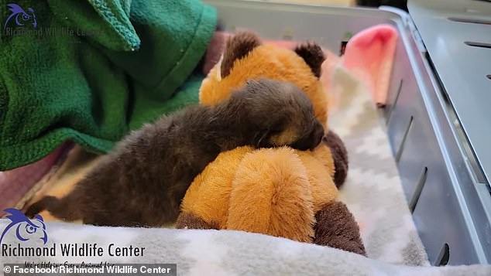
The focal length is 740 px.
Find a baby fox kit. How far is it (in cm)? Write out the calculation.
Pixel: (184, 155)
Edge pixels: (31, 216), (305, 97)
Span in the image = sqrt((305 - 31)^2 + (216 - 97)^2) = 299 px
Physical span ≈ 20.5 cm
Depth = focal length * physical span / span in the image = 740 * 20.5 / 299 = 50.7 cm
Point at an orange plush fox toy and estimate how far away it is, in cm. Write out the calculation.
Pixel: (272, 171)
Edge pixels: (252, 33), (286, 237)
Span in the image = sqrt((286 - 252)^2 + (237 - 33)^2) = 207 px
Physical span ≈ 13.3 cm
Depth = focal length * physical span / span in the image = 740 * 13.3 / 207 = 47.5 cm
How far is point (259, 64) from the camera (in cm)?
53.7
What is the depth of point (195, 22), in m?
0.650
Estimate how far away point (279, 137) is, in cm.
49.6
